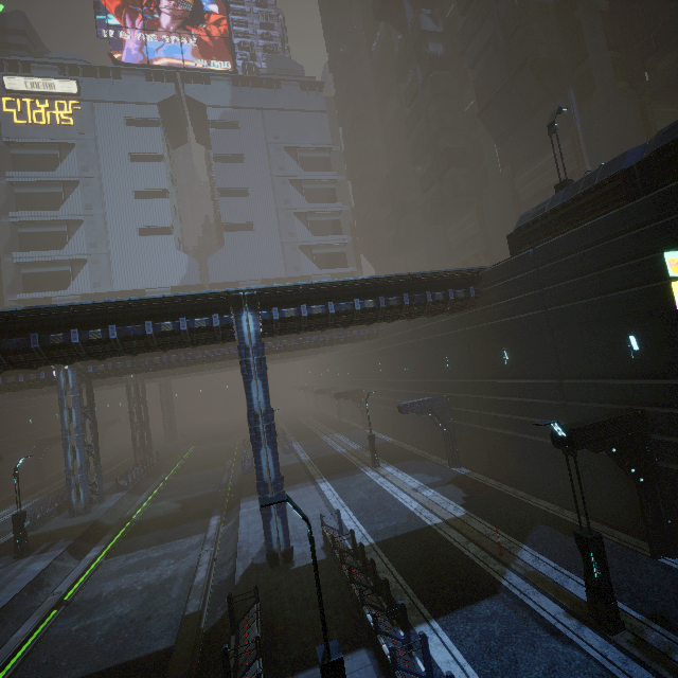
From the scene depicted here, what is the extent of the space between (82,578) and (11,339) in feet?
44.5

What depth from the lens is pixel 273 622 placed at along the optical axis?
37.2ft

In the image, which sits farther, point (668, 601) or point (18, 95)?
point (18, 95)

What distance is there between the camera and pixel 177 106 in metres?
58.3

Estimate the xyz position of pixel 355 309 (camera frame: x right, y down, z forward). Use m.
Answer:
(0.81, -1.43, 16.67)

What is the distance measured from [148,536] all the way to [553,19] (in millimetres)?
49690

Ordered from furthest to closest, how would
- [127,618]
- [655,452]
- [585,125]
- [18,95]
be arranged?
1. [18,95]
2. [585,125]
3. [127,618]
4. [655,452]

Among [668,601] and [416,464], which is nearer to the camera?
[668,601]

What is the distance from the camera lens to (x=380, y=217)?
62.9 metres

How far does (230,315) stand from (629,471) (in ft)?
53.1

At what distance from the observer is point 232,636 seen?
1096cm

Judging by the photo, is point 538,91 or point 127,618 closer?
point 127,618

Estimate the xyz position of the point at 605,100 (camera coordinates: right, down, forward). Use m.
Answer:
(19.93, -17.87, 25.36)

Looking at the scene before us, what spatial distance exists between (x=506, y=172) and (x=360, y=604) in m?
39.3

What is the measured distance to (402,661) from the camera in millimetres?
8484

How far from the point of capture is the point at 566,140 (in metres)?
28.0

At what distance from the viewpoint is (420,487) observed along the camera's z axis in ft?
67.6

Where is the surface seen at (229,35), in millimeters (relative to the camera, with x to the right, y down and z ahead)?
(-19184, -53103, 59312)

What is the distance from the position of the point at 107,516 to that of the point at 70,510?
2.64 meters

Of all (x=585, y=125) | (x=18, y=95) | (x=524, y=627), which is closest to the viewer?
(x=524, y=627)

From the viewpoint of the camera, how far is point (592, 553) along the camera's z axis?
9.05 metres

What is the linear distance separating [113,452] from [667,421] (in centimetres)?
6526

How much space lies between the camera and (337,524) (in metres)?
17.5
